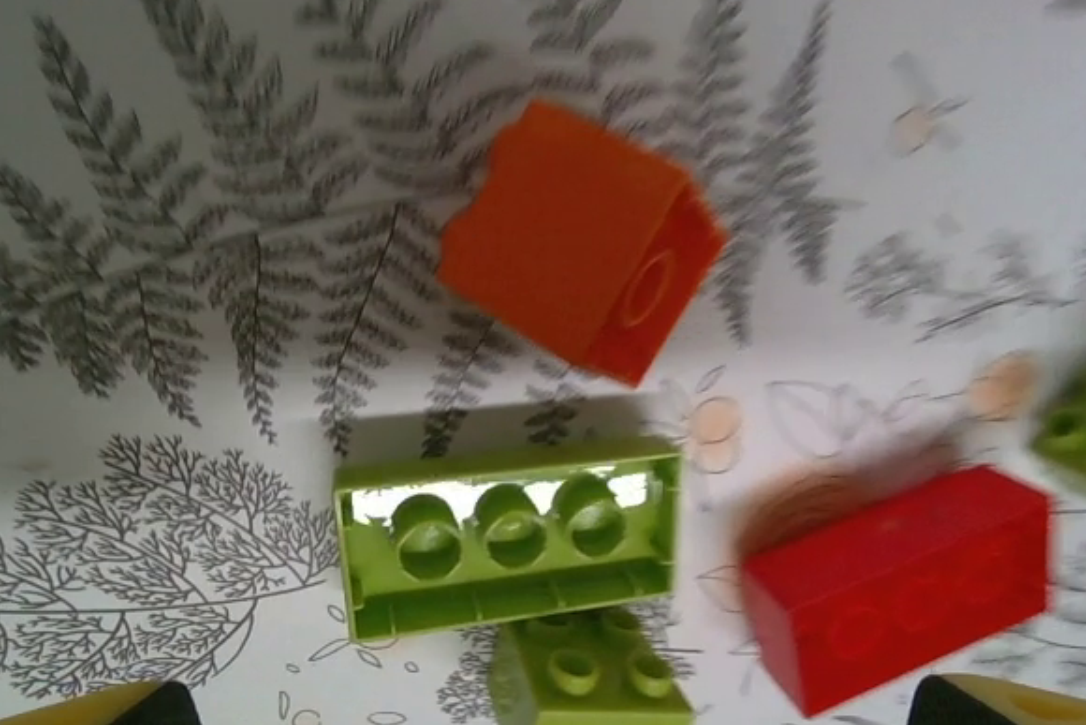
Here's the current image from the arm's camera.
**Okay, the light green lego near x=1083, y=439 versus the orange lego near x=588, y=242: which one's closer to the camera?**
orange lego

**What's the grasp width for the orange lego near x=588, y=242, in m? Just the number.**
0.040

